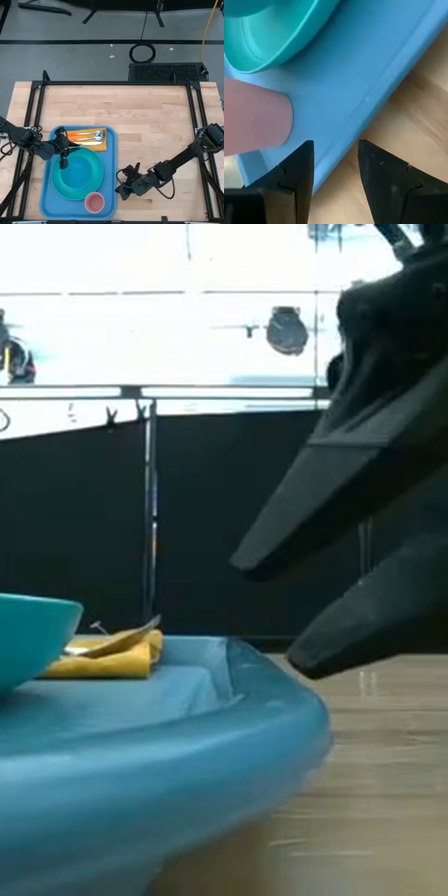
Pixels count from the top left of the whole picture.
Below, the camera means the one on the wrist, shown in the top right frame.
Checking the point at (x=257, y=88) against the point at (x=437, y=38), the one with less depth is the point at (x=437, y=38).
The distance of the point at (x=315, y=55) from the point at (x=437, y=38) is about 9.5 cm.
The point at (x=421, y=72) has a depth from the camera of 11.2 cm.
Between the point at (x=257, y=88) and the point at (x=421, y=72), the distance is 12.7 cm.
